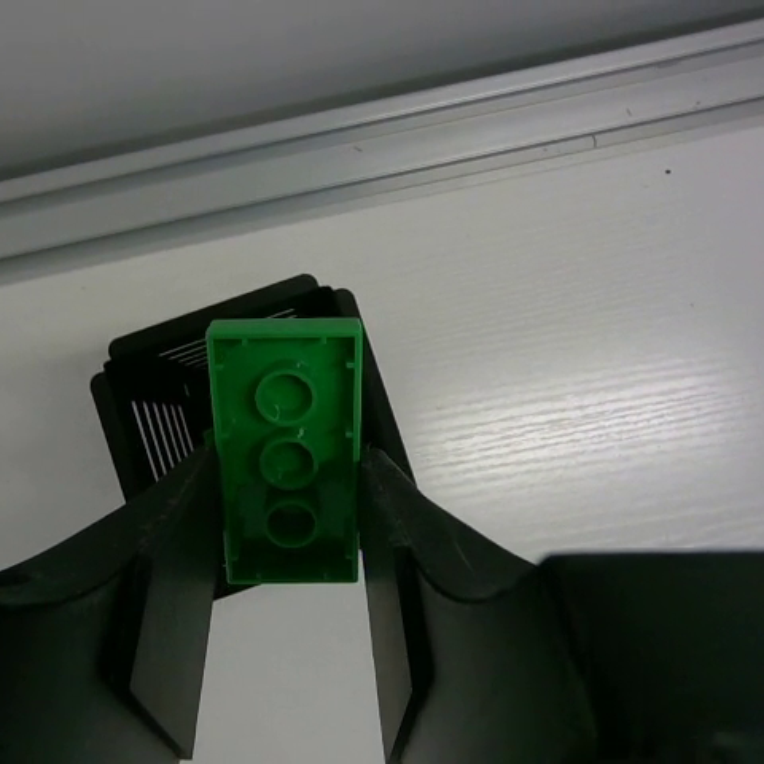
> Does the green brick at (x=284, y=430) measure over 20 mm across? Reply YES or NO.
YES
> Moving the black bin at (x=145, y=406) so it sits at the green brick at (x=284, y=430): farther from the camera, or closer to the camera?
closer
> If the robot picked up the green brick at (x=284, y=430), which horizontal direction would it need to carry it to reach the black bin at (x=145, y=406)?
left
